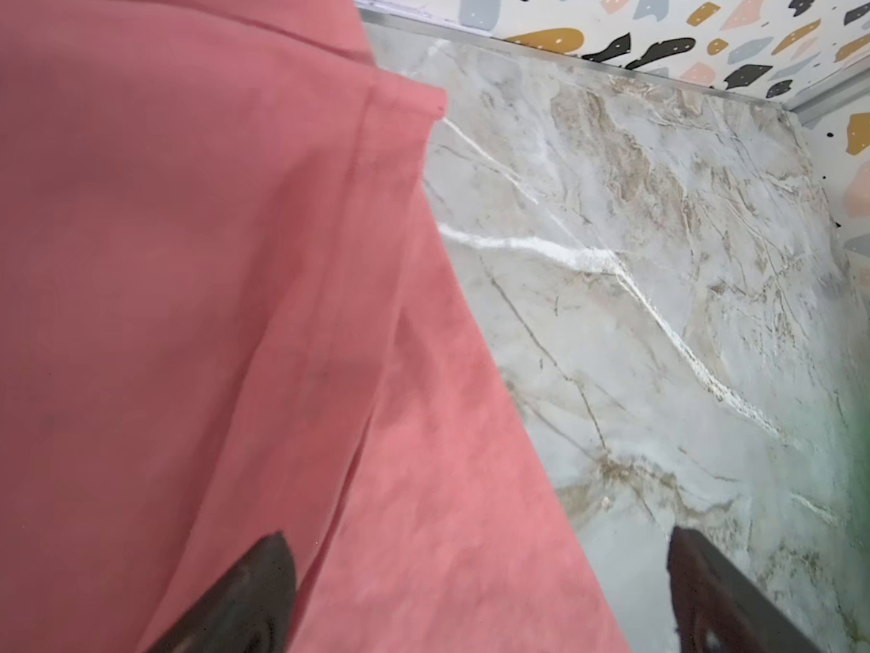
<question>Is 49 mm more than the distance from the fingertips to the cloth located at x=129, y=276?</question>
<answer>nope</answer>
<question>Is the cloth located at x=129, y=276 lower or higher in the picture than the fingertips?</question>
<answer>higher</answer>
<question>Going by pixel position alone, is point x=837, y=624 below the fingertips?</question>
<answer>yep</answer>
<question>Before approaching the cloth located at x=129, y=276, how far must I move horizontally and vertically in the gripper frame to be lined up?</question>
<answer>left 90 mm / up 34 mm</answer>
